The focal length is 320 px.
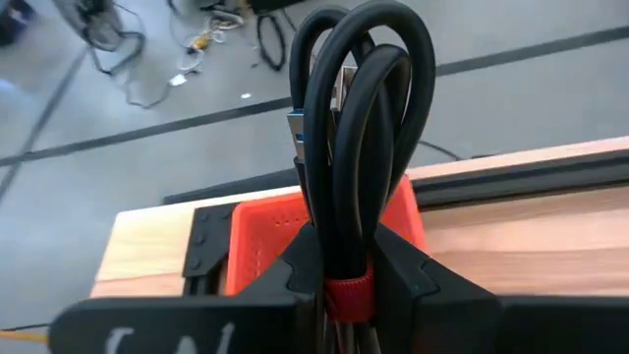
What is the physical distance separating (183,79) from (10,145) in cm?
132.0

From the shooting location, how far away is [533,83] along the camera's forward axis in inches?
51.12

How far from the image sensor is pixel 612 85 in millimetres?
1202

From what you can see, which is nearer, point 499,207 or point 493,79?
point 499,207

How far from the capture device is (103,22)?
2.189 metres

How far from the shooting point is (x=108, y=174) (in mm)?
1723

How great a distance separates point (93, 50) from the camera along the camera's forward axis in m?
2.277

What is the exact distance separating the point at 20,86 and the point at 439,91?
3.158 metres

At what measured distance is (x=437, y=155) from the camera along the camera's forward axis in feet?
4.104

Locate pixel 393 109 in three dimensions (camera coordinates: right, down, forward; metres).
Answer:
(0.019, -0.018, 0.080)

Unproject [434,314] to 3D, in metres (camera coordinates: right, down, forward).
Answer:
(0.020, 0.023, 0.054)

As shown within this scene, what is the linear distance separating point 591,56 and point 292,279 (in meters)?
1.748

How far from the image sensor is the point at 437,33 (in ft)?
5.222

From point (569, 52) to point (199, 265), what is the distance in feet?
5.551

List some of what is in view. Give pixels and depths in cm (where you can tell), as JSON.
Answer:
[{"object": "orange basket", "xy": [257, 241], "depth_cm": 21.4}, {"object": "coiled black usb cable", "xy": [359, 147]}]

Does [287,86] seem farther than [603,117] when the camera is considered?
Yes

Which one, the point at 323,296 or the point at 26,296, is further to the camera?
the point at 26,296

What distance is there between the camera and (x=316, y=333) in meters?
0.061
